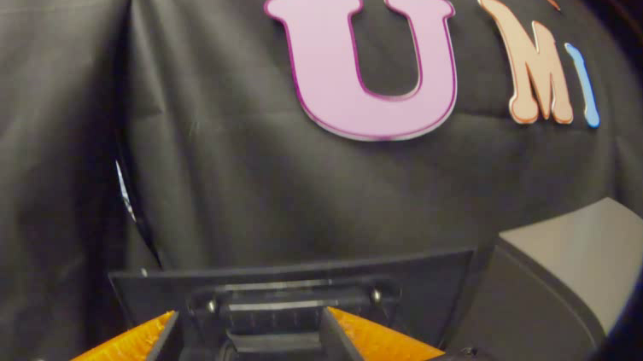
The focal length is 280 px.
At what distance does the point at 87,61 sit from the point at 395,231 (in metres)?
0.533

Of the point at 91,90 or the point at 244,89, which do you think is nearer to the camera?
the point at 91,90

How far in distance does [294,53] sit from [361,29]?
11.1cm

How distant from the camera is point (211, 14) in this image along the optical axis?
1.048 feet

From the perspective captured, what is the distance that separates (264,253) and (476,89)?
0.481 m

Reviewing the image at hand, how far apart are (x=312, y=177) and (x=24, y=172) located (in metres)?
0.368

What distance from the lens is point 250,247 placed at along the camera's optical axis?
0.441 m

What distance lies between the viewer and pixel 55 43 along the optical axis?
0.162m

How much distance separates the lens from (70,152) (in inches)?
8.14

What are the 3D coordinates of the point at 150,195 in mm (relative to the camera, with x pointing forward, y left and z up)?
(383, 267, -23)

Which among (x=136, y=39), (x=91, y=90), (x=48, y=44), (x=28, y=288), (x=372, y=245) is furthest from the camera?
(x=372, y=245)

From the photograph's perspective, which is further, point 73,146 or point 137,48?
point 137,48

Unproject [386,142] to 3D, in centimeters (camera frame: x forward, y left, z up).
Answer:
(41.0, -9.9, 6.4)

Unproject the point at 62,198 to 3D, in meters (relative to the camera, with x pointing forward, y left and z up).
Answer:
(0.194, 0.259, -0.015)

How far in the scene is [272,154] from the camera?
40.0 cm

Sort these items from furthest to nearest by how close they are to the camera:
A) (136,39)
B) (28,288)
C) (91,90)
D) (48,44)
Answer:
(136,39) → (91,90) → (48,44) → (28,288)

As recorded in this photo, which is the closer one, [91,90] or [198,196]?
[91,90]

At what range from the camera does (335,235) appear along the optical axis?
45.1 cm

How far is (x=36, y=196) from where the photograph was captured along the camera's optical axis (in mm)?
158

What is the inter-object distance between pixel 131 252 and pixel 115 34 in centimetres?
37.3

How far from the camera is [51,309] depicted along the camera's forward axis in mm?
146

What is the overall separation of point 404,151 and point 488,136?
0.569ft

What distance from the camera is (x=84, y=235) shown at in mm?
224
